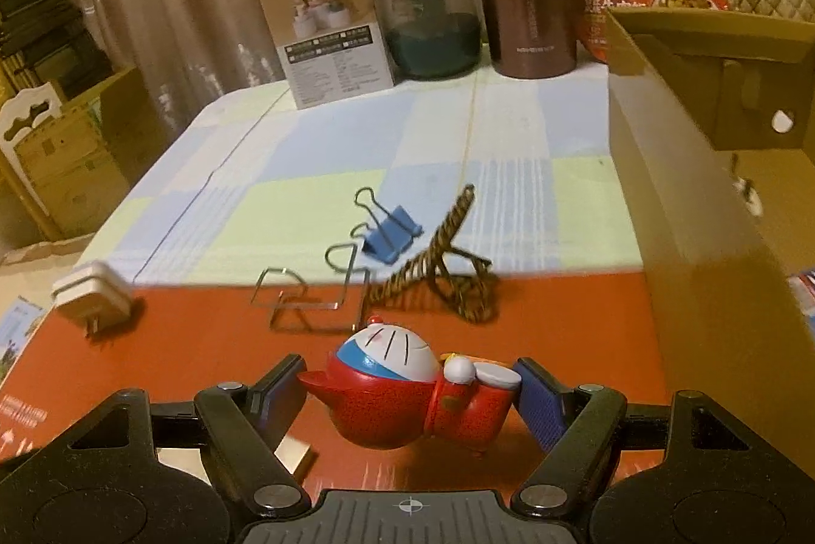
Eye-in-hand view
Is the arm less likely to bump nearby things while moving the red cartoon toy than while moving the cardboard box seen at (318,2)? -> yes
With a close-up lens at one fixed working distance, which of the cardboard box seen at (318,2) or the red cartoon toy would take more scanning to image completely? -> the cardboard box
